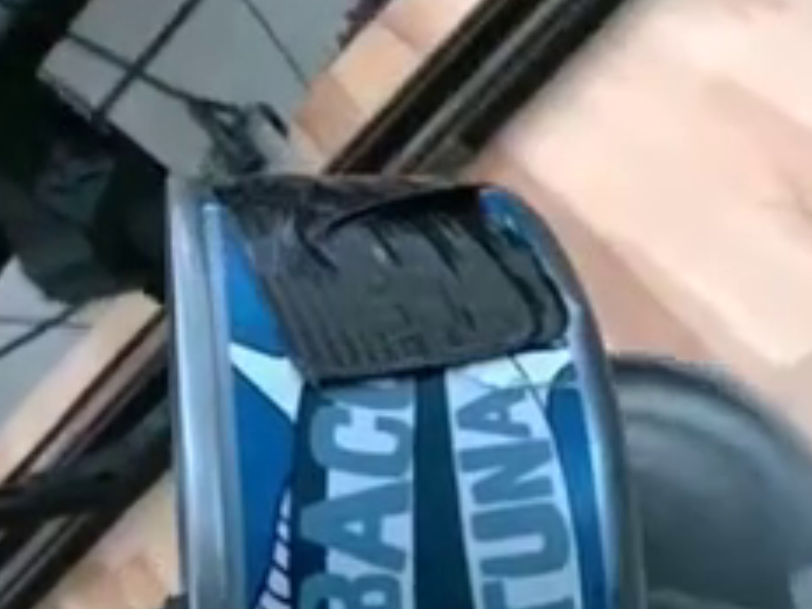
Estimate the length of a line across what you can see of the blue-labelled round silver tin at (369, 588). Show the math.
Real span ≈ 3.3 cm
Endpoints: (185, 601), (636, 571)
Span in pixels = √((636 − 185)² + (601 − 571)²) = 452 px
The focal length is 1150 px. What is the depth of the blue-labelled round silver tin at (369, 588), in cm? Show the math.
Depth = focal length × real span ÷ span in pixels = 1150 × 3.3 ÷ 452 = 8.4 cm
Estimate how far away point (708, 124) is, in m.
0.559
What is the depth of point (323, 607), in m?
0.080
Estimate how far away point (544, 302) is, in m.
0.090
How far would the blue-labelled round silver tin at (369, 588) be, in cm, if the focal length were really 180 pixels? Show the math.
Depth = focal length × real span ÷ span in pixels = 180 × 3.3 ÷ 452 = 1.3 cm
